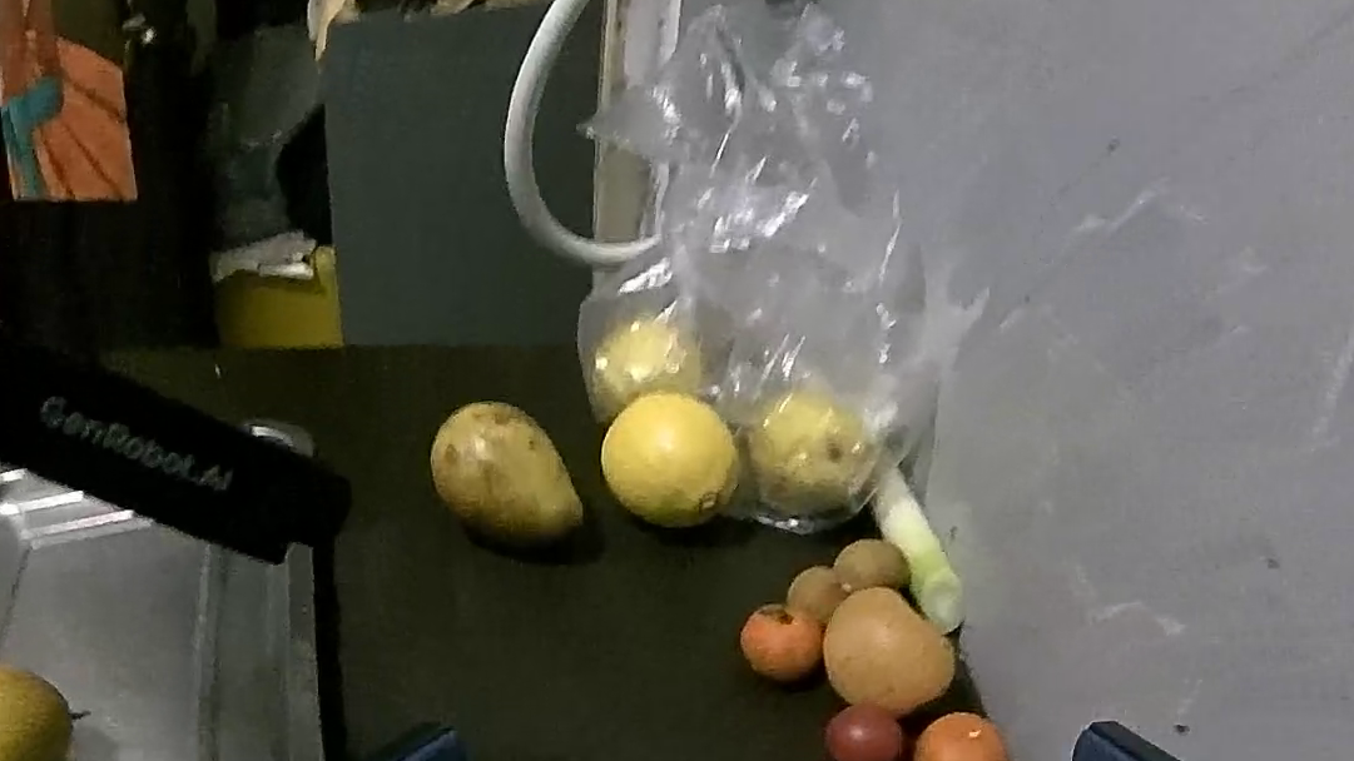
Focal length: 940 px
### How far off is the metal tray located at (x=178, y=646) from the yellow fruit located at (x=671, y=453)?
21.8 cm

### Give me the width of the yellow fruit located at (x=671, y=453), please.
6.0 cm

